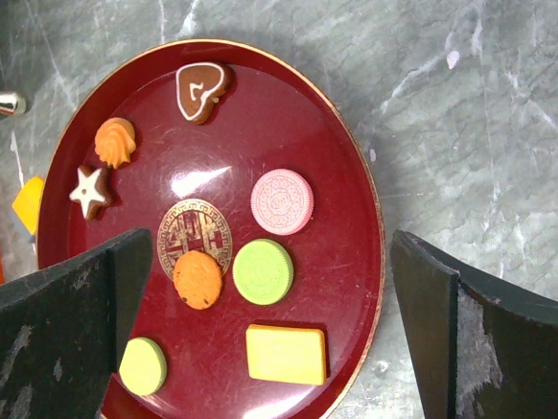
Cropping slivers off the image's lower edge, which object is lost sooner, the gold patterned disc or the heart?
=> the gold patterned disc
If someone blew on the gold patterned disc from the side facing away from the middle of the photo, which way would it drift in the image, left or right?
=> right
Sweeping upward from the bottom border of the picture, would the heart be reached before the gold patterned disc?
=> no
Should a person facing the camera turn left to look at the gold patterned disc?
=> no
